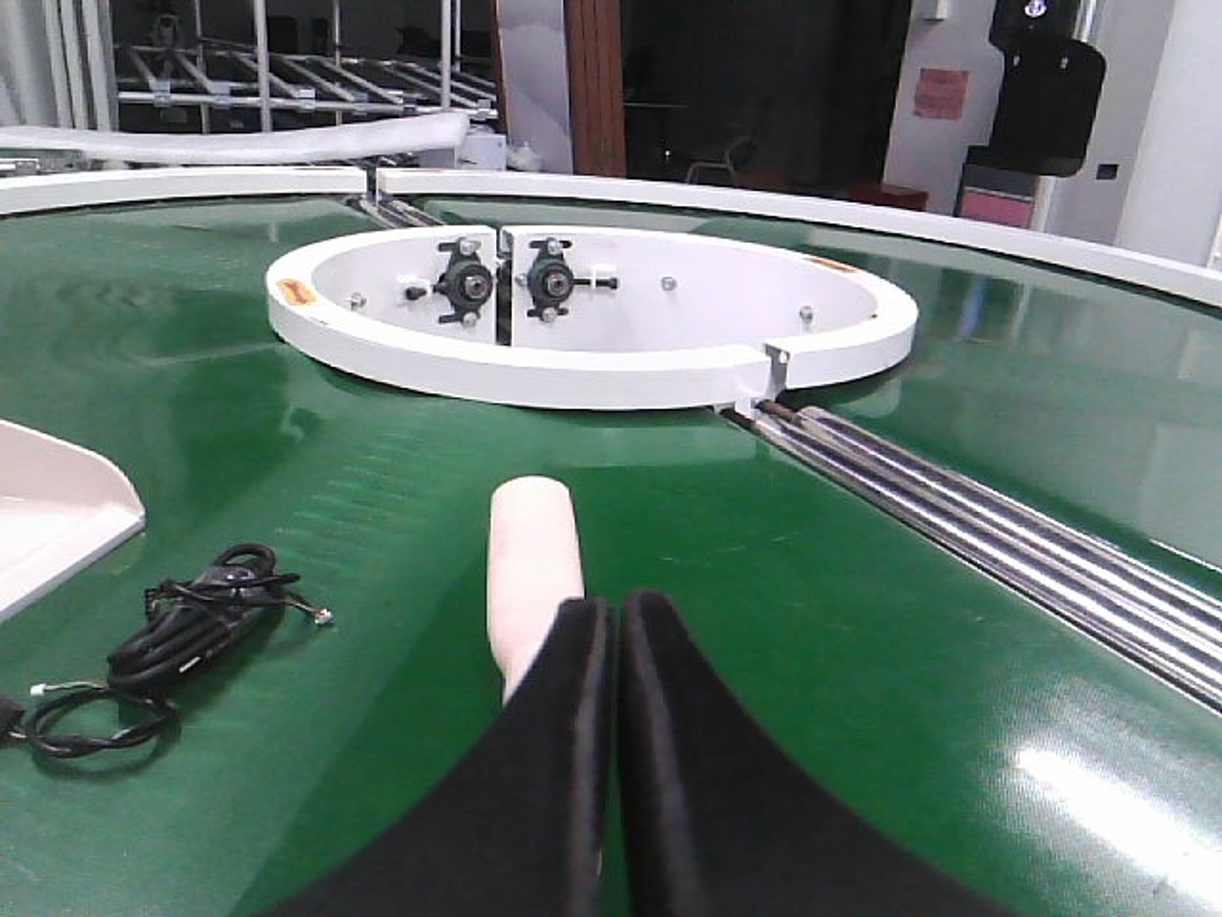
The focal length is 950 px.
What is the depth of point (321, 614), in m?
0.440
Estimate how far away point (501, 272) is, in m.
1.183
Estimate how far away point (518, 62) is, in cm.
235.2
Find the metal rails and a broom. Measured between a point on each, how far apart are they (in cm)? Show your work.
Metal rails: at (993, 526), depth ~ 57.9 cm
Broom: at (533, 554), depth ~ 39.5 cm
Offset across the image ~ 26.4 cm
Depth offset = 57.9 - 39.5 = 18.4 cm
Straight-line distance = sqrt(offset across the image**2 + depth offset**2) = sqrt(26.4**2 + 18.4**2) = 32.2 cm
